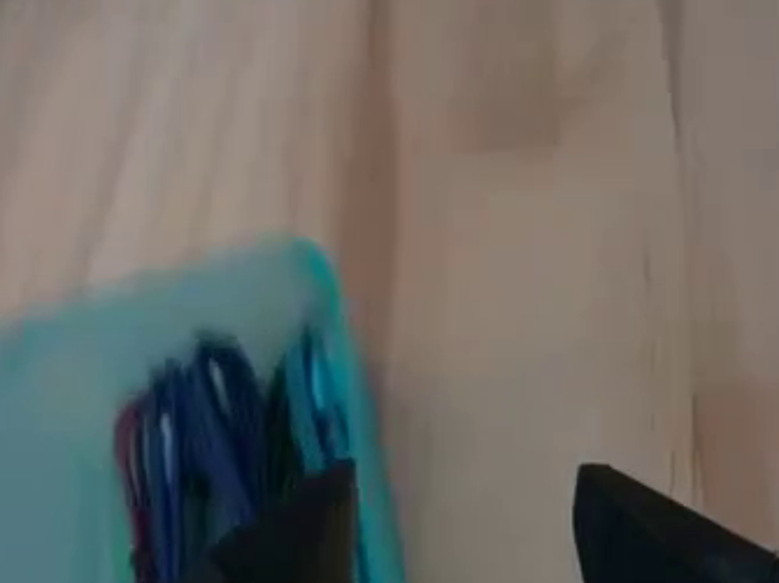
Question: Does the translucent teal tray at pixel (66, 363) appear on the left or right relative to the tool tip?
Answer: left

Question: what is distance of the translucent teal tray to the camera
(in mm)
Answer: 307 millimeters

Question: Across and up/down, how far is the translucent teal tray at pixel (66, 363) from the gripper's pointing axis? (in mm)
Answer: left: 151 millimeters, then down: 45 millimeters

